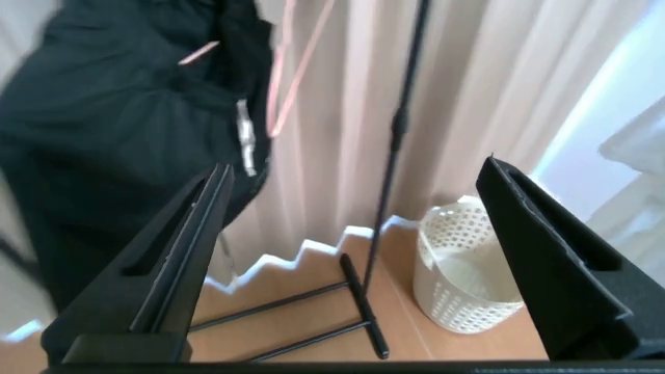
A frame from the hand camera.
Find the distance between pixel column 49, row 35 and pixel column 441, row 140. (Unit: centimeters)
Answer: 105
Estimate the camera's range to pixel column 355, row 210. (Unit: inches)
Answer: 54
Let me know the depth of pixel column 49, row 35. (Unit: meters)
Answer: 0.34
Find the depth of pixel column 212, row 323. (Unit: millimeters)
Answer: 1169
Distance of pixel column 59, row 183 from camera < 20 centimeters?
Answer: no
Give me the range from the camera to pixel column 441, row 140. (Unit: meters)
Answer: 1.15
